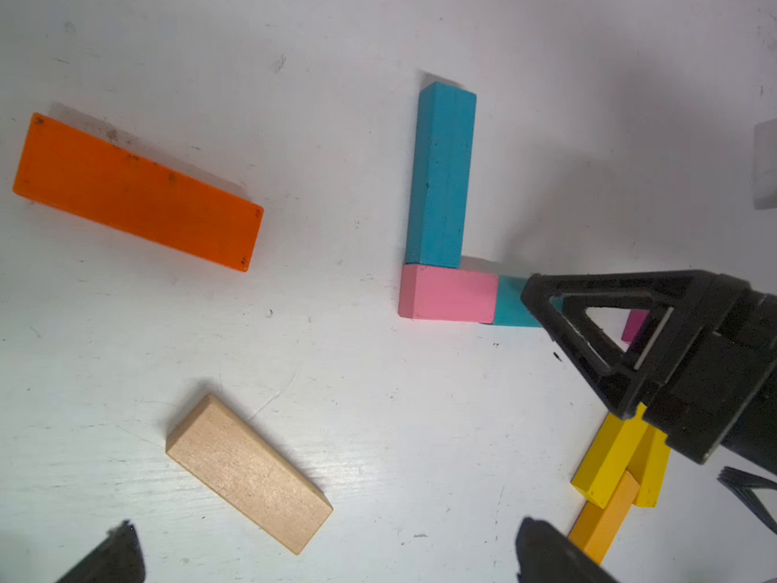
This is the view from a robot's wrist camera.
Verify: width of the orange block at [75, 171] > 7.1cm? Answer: No.
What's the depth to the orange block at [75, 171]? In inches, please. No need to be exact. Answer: Approximately 6in.
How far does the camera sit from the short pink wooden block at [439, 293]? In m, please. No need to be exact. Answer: That's 0.22m.
